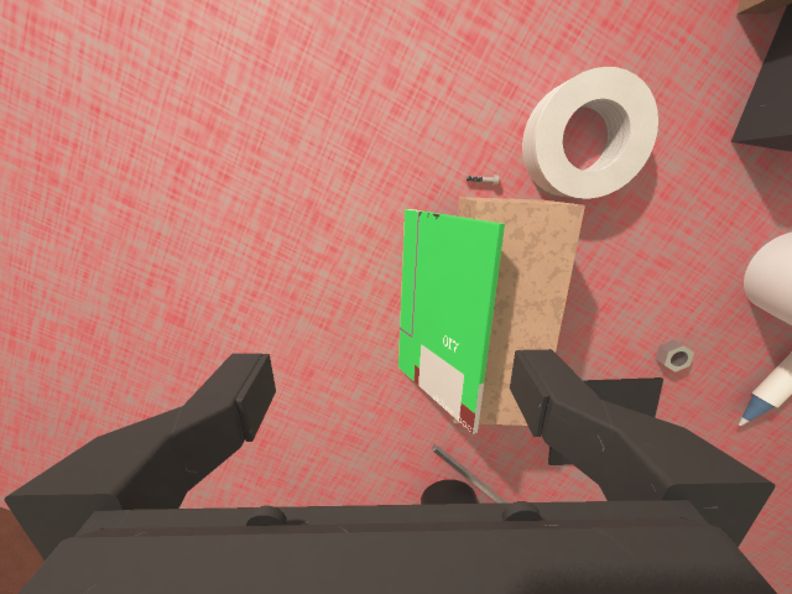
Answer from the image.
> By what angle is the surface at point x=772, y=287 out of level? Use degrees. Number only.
82
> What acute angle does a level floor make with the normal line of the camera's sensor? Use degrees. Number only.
72
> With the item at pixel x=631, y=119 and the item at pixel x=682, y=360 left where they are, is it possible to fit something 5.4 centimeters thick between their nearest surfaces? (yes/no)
Yes
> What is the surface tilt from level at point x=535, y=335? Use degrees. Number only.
0
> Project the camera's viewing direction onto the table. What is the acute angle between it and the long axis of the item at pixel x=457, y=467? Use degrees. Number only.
47
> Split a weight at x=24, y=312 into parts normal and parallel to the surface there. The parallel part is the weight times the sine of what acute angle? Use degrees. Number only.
0
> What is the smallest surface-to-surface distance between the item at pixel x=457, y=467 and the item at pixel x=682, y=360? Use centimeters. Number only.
14.5
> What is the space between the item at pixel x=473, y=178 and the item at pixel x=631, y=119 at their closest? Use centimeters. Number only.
1.5
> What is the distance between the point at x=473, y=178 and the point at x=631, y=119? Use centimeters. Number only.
7.6
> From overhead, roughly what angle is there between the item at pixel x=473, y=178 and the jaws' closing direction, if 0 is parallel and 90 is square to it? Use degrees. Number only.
4
